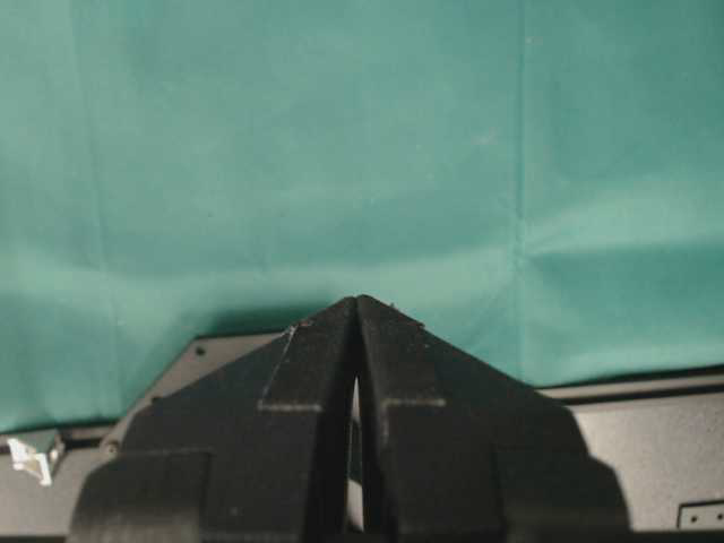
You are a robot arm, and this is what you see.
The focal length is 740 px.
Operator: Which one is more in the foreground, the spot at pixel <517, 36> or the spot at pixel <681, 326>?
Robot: the spot at pixel <517, 36>
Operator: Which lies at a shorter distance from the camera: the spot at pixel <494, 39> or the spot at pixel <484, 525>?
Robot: the spot at pixel <484, 525>
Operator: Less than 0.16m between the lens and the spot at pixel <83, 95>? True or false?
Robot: false
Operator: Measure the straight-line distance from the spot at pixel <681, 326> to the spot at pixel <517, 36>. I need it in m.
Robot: 0.19m
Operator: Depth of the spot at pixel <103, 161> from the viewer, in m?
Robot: 0.36m
